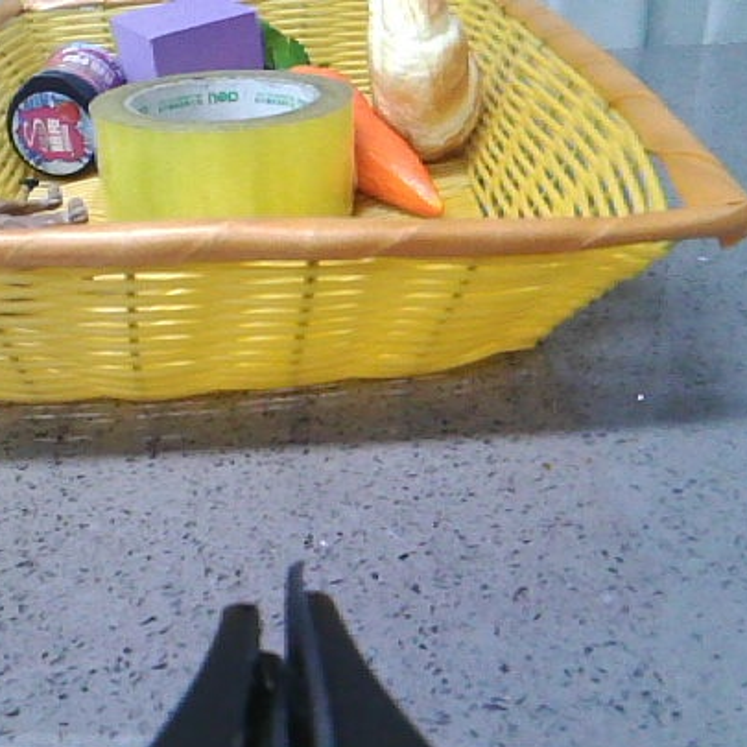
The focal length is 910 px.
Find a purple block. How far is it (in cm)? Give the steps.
Location: (185, 37)
Edge pixels: (117, 45), (261, 30)
Size in the image = √((261 − 117)² + (45 − 30)²) = 145 px
Physical size ≈ 7.6 cm
Distance = focal length × physical size ÷ size in the image = 910 × 7.6 ÷ 145 = 47.7 cm
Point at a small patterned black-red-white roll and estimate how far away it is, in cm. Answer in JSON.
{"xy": [56, 118], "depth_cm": 44.0}
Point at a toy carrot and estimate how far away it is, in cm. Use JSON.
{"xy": [391, 157], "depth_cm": 39.4}
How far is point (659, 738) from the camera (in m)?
0.175
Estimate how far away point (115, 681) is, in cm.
19.4
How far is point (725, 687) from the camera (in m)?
0.183
